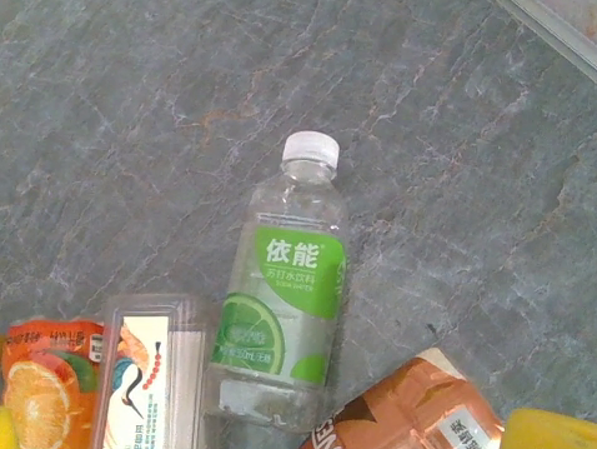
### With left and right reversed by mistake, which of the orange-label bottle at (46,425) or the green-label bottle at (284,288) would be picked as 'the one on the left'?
The green-label bottle.

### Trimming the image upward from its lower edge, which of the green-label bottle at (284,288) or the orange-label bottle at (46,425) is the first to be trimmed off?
The orange-label bottle.

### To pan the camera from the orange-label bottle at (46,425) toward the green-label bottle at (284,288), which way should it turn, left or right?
Right.

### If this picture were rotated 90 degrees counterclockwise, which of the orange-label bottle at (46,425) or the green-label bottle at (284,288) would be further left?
The green-label bottle.

